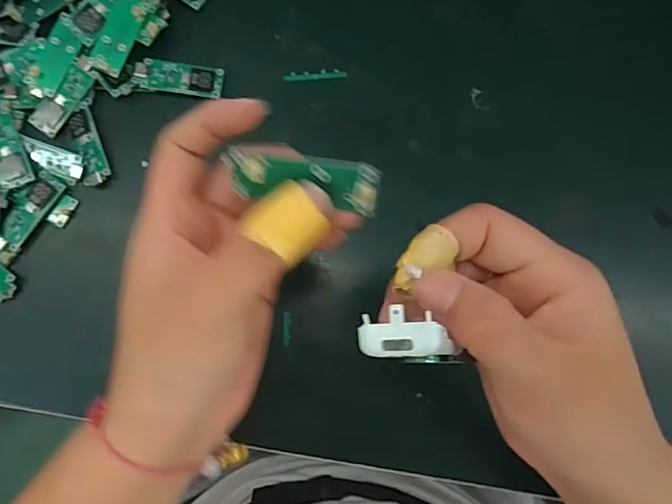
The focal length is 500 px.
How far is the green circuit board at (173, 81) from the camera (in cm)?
29.7
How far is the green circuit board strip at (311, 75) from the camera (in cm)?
30.1
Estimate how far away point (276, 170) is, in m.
0.160
